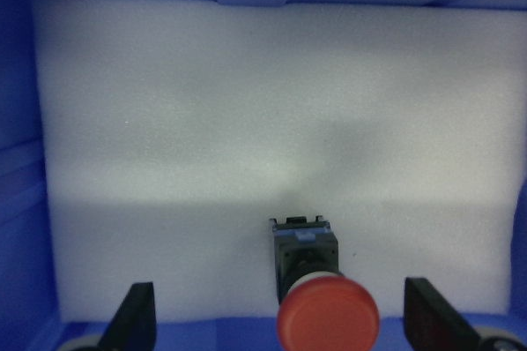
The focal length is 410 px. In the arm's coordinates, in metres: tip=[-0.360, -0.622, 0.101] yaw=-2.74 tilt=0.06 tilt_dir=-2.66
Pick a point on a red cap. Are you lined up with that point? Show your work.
Red cap: pixel (328, 314)
Going straight down, the gripper lands at: (268, 260)
Gap right in the picture ≈ 0.018 m
Gap up in the picture ≈ -0.007 m
Picture right, in the arm's axes = (cos(yaw), sin(yaw)) = (cos(-2.74), sin(-2.74)) = (-0.920, -0.391)
Picture up, in the arm's axes = (-sin(yaw), cos(yaw)) = (0.391, -0.920)
Move = gap right × picture right + gap up × picture up = 0.018 × (-0.920, -0.391) + (-0.007) × (0.391, -0.920) = (-0.019, -0.001) m
Target = tip + move = (-0.360, -0.622) + (-0.019, -0.001) = (-0.379, -0.623) m
Length of the move = √((-0.019)² + (-0.001)²) = 0.019 m
Lined up (within 0.02 m)? 0.019 < 0.02, so yes
